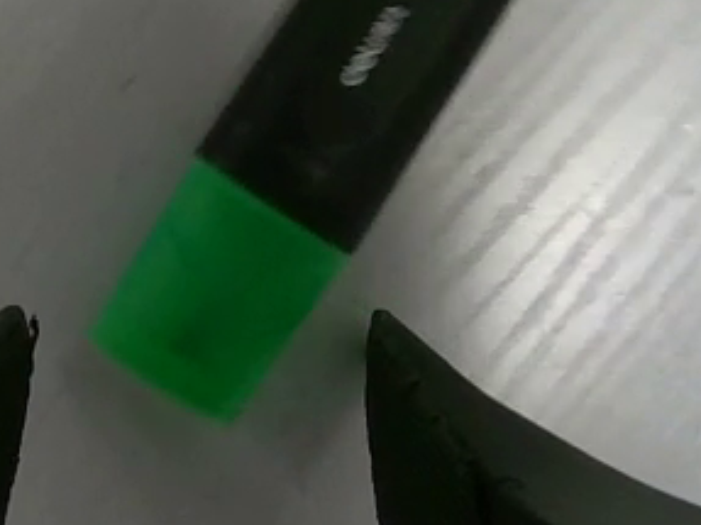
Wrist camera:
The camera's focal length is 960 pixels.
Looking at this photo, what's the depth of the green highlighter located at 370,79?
The green highlighter located at 370,79 sits about 133 mm away.
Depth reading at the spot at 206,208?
Somewhere near 136 mm.
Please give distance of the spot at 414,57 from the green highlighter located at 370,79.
My estimate is 7 mm.
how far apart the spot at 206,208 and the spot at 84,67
I'd say 33 mm.
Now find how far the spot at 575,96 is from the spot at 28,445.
Somewhere around 102 mm.
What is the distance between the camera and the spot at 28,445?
Roughly 153 mm from the viewpoint.
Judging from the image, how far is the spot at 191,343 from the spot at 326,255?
Best guess: 23 mm.
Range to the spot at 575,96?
That's 148 mm.
